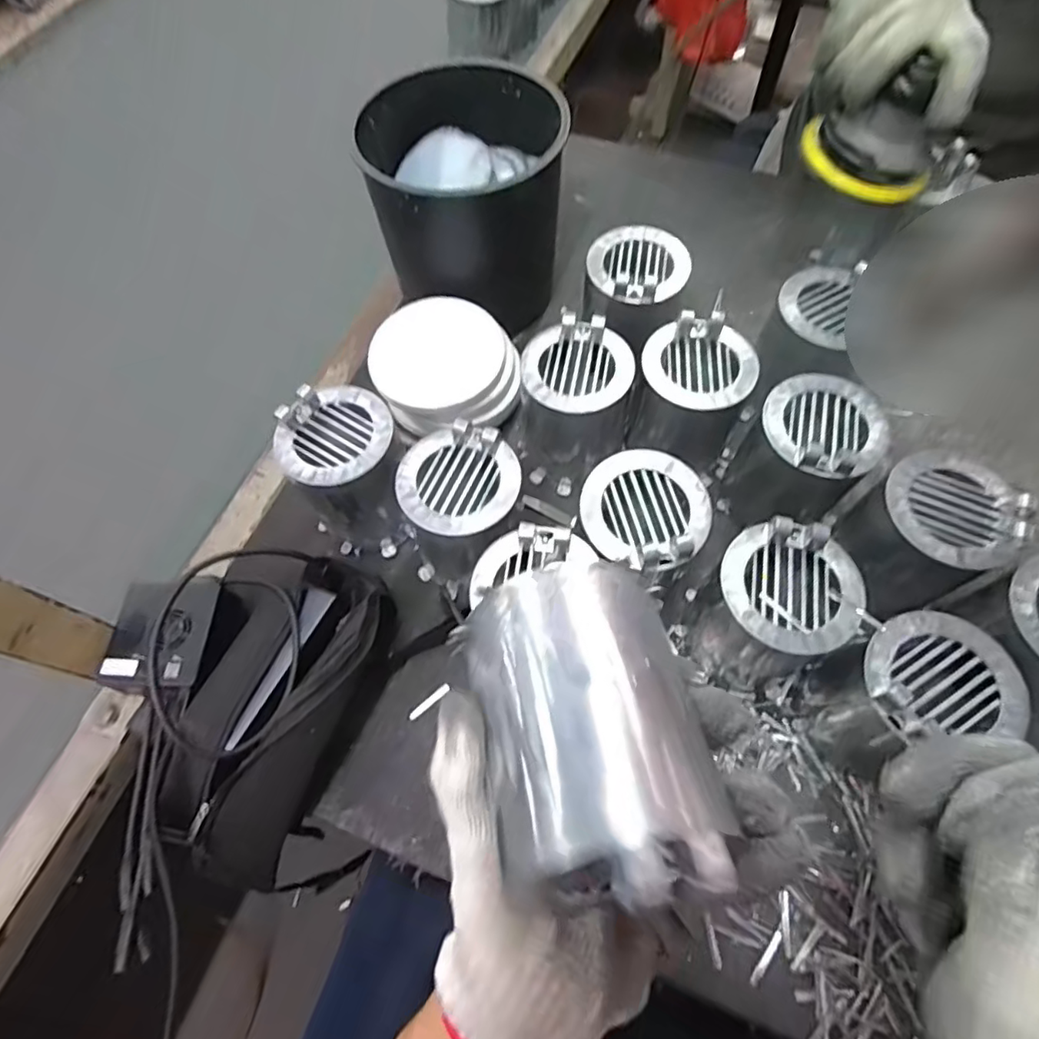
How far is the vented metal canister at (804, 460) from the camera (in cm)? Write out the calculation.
Edge pixels: (737, 450), (887, 450)
Physical size ≈ 11.8 cm
Size in the image = 887 − 737 = 150 px
Focal length ≈ 590 px
Depth = focal length × physical size / size in the image = 590 × 11.8 / 150 = 46.4 cm
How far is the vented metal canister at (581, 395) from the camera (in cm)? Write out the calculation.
Edge pixels: (596, 317), (557, 503)
Physical size ≈ 16.1 cm
Size in the image = √((596 − 557)² + (503 − 317)²) = 190 px
Depth = focal length × physical size / size in the image = 590 × 16.1 / 190 = 50.0 cm
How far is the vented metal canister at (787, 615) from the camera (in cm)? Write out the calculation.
Edge pixels: (689, 656), (856, 564)
Physical size ≈ 13.4 cm
Size in the image = √((856 − 689)² + (656 − 564)²) = 191 px
Depth = focal length × physical size / size in the image = 590 × 13.4 / 191 = 41.4 cm
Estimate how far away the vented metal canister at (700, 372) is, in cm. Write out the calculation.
Edge pixels: (721, 292), (663, 451)
Physical size ≈ 14.4 cm
Size in the image = √((721 − 663)² + (451 − 292)²) = 169 px
Depth = focal length × physical size / size in the image = 590 × 14.4 / 169 = 50.3 cm
